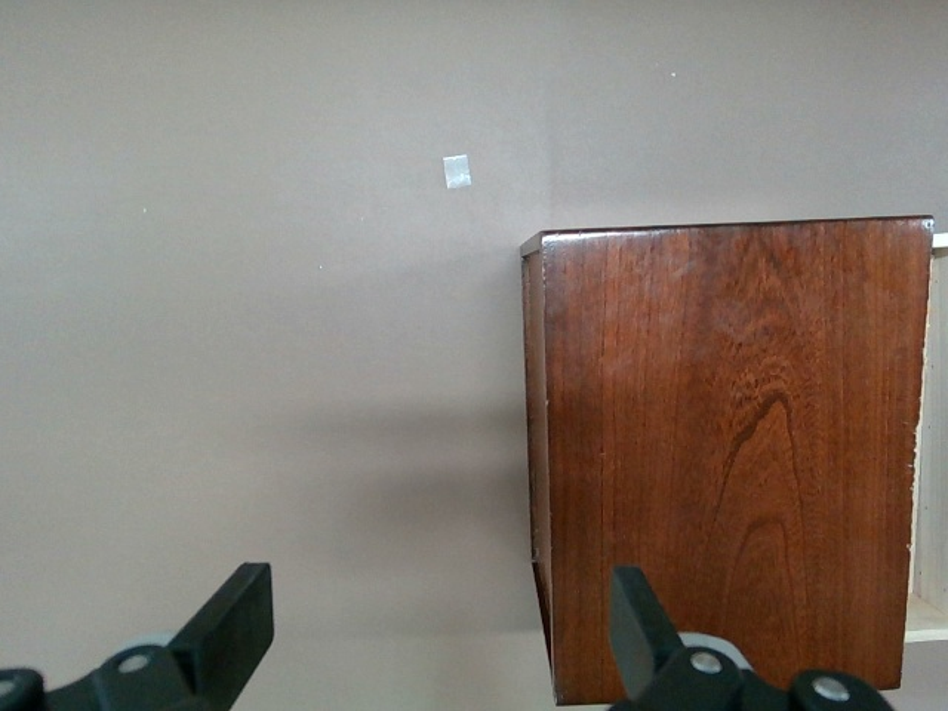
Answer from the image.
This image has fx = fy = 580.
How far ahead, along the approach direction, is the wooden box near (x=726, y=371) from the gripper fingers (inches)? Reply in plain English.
The forward distance from the fingertips along the gripper's axis to the wooden box near (x=726, y=371) is 8.8 inches.
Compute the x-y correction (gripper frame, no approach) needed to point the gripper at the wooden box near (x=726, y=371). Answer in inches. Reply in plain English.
The alignment correction needed for the wooden box near (x=726, y=371) in the gripper's own frame is 6.9 inches right and 1.4 inches up.
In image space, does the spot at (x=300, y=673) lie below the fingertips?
Yes.
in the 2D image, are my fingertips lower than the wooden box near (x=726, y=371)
Yes.
